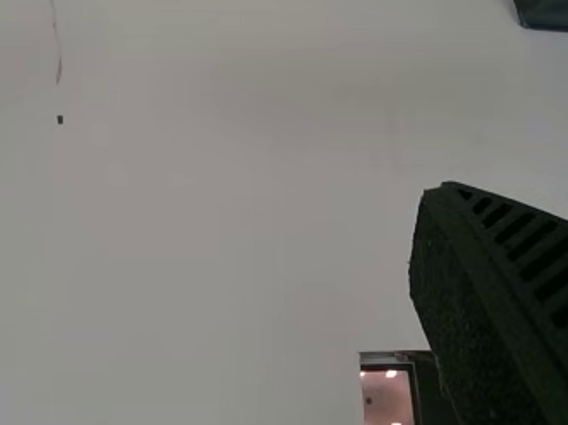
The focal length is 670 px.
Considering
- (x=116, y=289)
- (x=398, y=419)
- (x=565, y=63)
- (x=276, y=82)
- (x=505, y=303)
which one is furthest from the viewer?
(x=565, y=63)

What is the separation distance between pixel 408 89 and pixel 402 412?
0.226 metres

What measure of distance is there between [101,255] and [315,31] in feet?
0.750

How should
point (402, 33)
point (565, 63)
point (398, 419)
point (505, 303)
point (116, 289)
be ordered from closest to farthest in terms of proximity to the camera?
point (505, 303) → point (116, 289) → point (398, 419) → point (402, 33) → point (565, 63)

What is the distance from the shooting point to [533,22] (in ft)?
1.791

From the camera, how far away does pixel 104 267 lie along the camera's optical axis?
0.400 m

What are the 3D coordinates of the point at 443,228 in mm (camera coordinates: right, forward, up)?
(24, 104, -2)

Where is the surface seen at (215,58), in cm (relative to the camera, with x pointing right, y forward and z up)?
(-4.9, 46.0, 10.9)

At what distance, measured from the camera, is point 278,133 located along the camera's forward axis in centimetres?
45.7

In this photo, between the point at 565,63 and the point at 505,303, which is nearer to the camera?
the point at 505,303

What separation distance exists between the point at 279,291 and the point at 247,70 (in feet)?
0.512

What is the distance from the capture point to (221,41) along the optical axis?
464 millimetres

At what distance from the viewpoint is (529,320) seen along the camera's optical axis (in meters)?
0.086

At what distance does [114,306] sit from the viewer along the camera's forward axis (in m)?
0.395

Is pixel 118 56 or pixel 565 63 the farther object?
pixel 565 63

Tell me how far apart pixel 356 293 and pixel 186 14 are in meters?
0.226

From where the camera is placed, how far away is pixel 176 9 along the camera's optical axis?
461 millimetres

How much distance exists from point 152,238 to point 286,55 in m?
0.168

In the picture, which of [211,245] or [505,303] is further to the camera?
[211,245]

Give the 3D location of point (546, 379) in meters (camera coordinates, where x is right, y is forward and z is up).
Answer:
(0.029, 0.079, -0.018)

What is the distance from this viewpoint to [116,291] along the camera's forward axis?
39.8 cm

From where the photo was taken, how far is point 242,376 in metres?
0.407

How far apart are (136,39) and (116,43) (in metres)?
0.014
